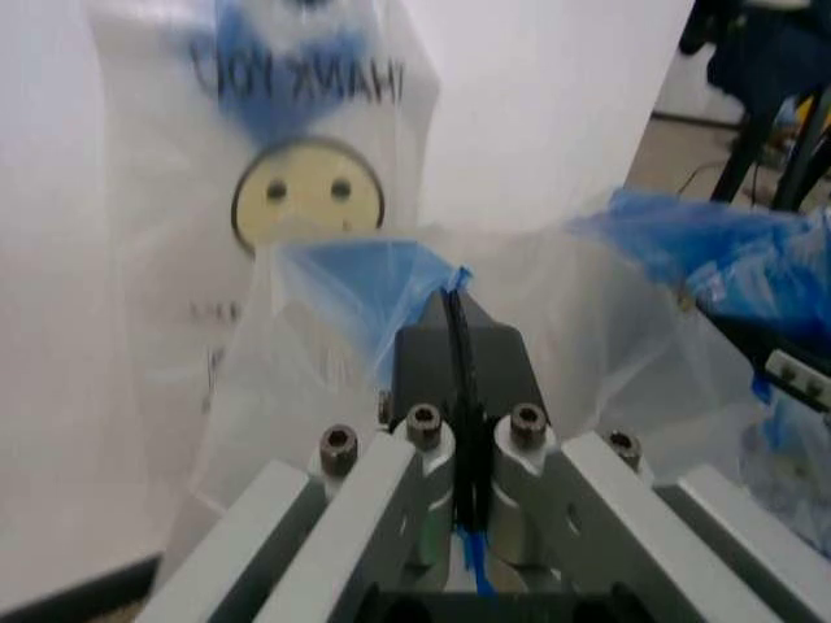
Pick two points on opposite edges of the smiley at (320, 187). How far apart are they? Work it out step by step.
Real size ~ 12.8 cm
Endpoints: (233, 204), (376, 177)
Size in the image = sqrt((376 - 233)**2 + (204 - 177)**2) = 146 px
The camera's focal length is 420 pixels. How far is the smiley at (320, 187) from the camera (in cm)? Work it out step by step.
Distance from the camera = focal length * real size / size in the image = 420 * 12.8 / 146 = 36.8 cm
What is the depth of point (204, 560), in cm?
6.3
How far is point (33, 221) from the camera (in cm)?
29.6
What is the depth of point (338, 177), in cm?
38.0
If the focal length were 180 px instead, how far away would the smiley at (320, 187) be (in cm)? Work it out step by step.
Distance from the camera = focal length * real size / size in the image = 180 * 12.8 / 146 = 15.8 cm
